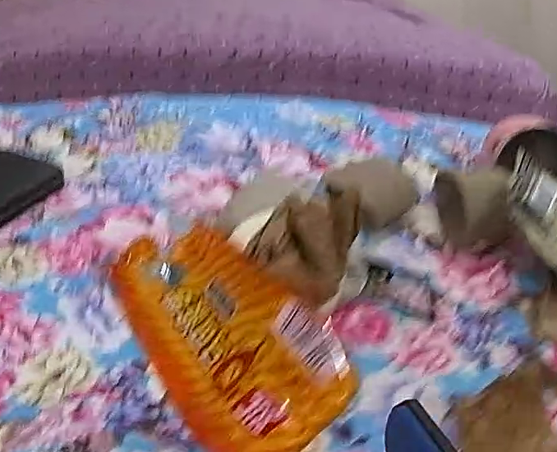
Measure how far the crumpled brown paper located at (x=508, y=430) and the cardboard tube located at (x=471, y=203) are from each other. I need it in centimetres. Just the number. 16.7
What is the distance between the spot at pixel (x=173, y=385) and the orange wrapper located at (x=230, y=352), measured point to point (centimetres)? Just the number. 2.8
35cm — is the orange wrapper located at (x=230, y=352) closer than that to the camera? Yes
Estimate the distance between the camera and the brown paper wad located at (x=319, y=230). I need it in centimetres. Just the number. 20.0
Depth check: which is nearer the camera, the crumpled brown paper located at (x=508, y=430) or the cardboard tube located at (x=471, y=203)? crumpled brown paper
farther from camera: the spot at pixel (x=337, y=111) than the pink cup located at (x=537, y=150)? Yes
